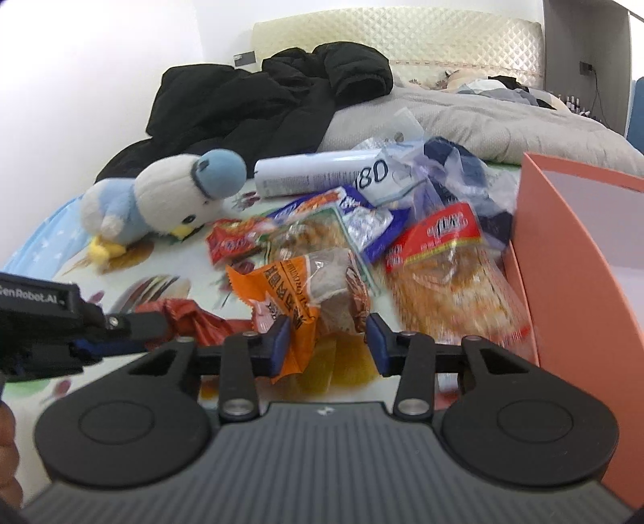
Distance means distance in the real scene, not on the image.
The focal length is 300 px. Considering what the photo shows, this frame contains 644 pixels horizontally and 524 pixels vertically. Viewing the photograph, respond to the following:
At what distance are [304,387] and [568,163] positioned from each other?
1.010 feet

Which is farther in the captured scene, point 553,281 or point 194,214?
point 194,214

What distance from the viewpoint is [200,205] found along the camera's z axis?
352 mm

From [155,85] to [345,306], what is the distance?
6.040 ft

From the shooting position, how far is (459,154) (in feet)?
0.918

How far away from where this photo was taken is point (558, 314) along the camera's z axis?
13.6 cm

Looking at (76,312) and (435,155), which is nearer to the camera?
(76,312)

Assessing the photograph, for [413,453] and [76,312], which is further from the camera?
[76,312]

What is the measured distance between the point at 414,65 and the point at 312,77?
112.3 centimetres

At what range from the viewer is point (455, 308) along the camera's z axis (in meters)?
0.214

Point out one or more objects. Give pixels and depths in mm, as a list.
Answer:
- blue-and-white plush bird [161, 198]: 323 mm
- black jacket [262, 101]: 523 mm
- white tube [314, 171]: 413 mm
- blue-white bag [374, 226]: 309 mm
- open orange box [564, 242]: 140 mm

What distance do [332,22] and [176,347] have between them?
1.874m

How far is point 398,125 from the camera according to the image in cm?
46.2

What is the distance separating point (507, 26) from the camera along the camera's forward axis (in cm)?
111.5

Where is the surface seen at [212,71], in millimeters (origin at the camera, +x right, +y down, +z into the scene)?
(-244, -377, 514)

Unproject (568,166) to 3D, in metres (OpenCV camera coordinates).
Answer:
(0.233, -0.081, 0.210)

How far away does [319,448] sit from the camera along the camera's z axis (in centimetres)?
4.5

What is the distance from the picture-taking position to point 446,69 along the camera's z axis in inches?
54.23
